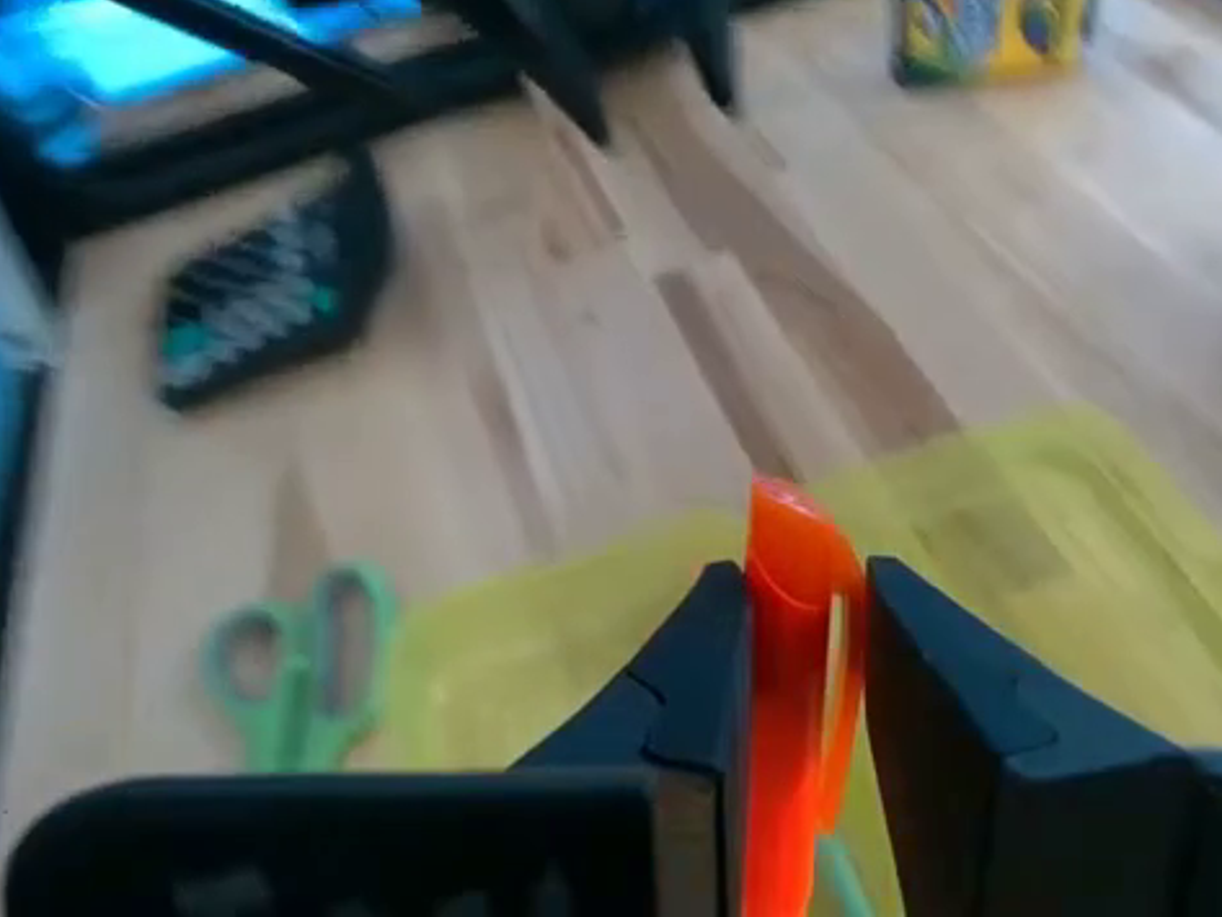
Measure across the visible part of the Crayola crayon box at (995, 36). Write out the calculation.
True size ≈ 11.5 cm
Edges: (895, 36), (1088, 36)
Apparent size = 1088 - 895 = 193 px
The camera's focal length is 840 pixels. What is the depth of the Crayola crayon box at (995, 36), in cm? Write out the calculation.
Distance from the camera = focal length · true size / apparent size = 840 · 11.5 / 193 = 50.1 cm
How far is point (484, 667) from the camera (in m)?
0.317
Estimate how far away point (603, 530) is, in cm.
34.8
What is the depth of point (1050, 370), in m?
0.368
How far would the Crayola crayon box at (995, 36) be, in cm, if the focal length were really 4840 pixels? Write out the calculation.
Distance from the camera = focal length · true size / apparent size = 4840 · 11.5 / 193 = 288.4 cm
